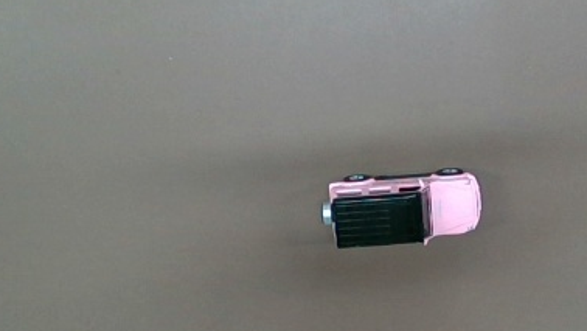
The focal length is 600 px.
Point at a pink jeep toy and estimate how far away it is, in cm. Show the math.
Pixel: (412, 209)
Edge pixels: (321, 213), (479, 202)
Size in pixels = √((479 − 321)² + (213 − 202)²) = 158 px
Actual size ≈ 12.0 cm
Depth = focal length × actual size ÷ size in pixels = 600 × 12.0 ÷ 158 = 45.6 cm
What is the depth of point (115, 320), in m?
0.549
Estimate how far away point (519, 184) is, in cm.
51.7
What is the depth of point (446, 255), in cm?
53.2
